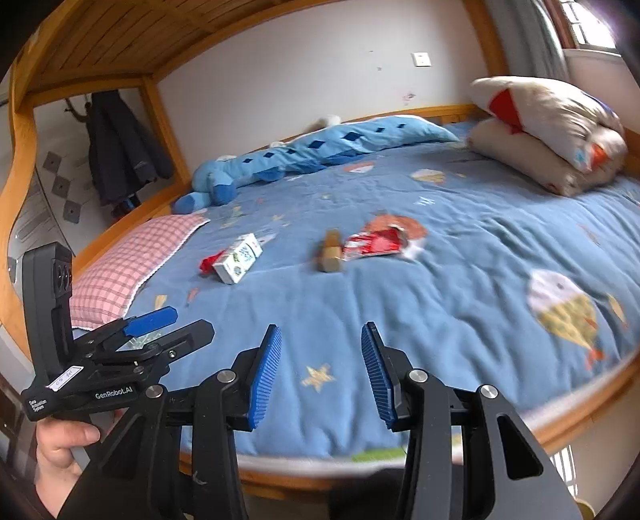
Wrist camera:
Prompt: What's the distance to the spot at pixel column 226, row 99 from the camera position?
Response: 112.6cm

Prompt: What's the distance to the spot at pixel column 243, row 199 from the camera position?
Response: 108.1cm

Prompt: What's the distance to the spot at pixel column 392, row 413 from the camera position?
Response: 6.5cm

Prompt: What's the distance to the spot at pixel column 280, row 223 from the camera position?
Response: 69.2cm

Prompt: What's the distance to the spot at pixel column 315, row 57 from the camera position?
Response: 99.0cm

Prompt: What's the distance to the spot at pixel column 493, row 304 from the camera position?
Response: 25.1cm

